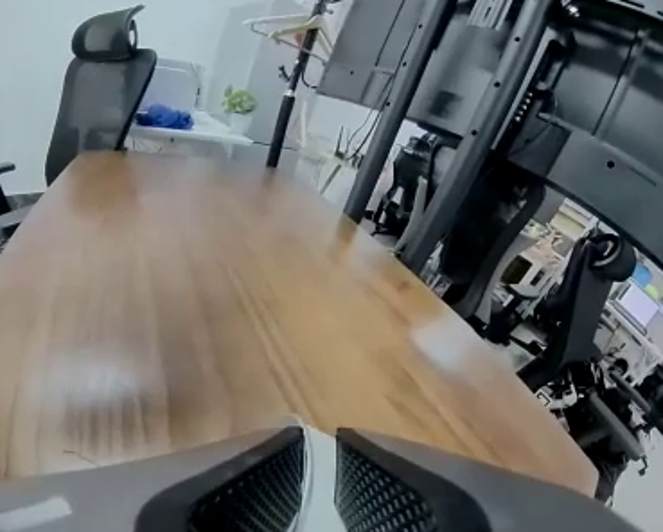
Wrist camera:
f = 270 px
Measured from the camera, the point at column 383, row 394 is 22.2 cm away.
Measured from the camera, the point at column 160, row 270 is 25.9 cm away.
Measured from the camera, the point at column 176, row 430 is 13.6 cm away.
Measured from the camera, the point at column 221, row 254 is 32.4 cm away.
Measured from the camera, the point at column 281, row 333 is 24.5 cm away.
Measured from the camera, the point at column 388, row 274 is 43.9 cm away.
